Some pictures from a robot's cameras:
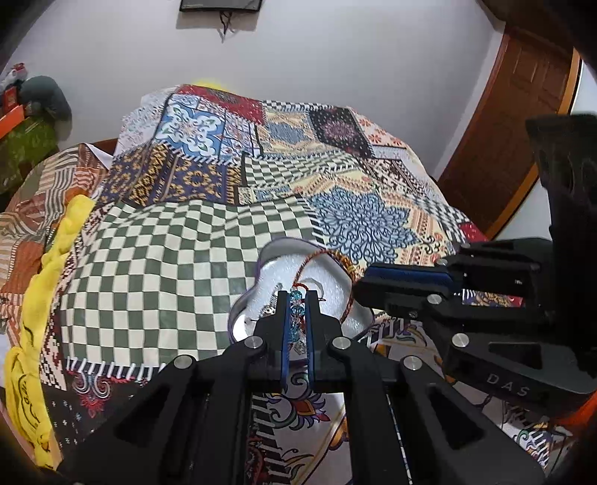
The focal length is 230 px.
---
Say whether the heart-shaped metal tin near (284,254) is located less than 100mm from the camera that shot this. No
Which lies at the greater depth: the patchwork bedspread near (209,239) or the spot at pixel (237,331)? patchwork bedspread near (209,239)
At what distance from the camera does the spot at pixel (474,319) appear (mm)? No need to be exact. 69
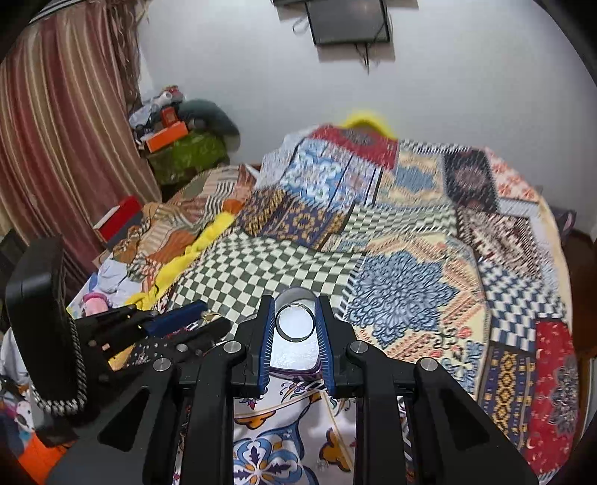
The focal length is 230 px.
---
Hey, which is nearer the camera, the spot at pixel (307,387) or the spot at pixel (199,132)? spot at pixel (307,387)
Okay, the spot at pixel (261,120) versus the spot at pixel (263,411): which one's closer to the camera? spot at pixel (263,411)
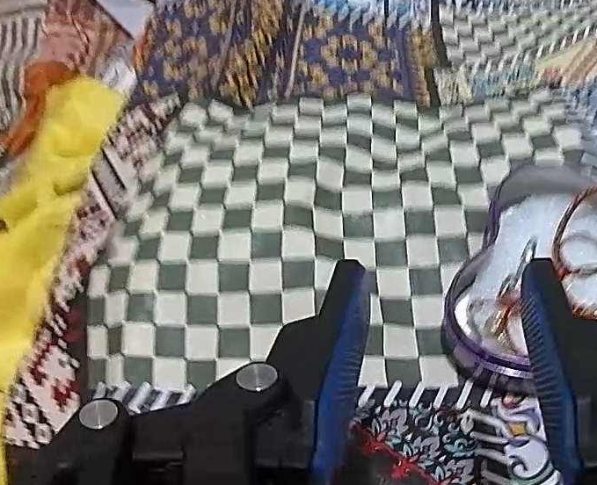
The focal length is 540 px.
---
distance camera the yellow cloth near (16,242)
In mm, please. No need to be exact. 320
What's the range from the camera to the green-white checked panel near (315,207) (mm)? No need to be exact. 258
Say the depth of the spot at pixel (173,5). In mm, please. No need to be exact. 442
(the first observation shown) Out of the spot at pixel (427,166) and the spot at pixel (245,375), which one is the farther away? spot at pixel (427,166)
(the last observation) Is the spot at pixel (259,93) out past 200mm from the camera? Yes
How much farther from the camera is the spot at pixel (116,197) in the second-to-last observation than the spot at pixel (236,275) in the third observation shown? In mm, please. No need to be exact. 1117
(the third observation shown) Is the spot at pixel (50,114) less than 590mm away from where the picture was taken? Yes
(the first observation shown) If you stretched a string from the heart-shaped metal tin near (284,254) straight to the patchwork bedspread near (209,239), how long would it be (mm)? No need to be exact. 78
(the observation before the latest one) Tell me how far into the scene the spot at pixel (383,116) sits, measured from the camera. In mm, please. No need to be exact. 1050
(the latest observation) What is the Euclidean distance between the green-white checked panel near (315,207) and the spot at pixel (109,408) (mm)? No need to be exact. 186
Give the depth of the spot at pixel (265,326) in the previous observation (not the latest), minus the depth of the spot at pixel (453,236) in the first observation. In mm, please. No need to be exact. -171
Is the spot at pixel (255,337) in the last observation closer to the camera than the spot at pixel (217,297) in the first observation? No
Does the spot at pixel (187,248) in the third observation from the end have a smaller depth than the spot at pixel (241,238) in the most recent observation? Yes
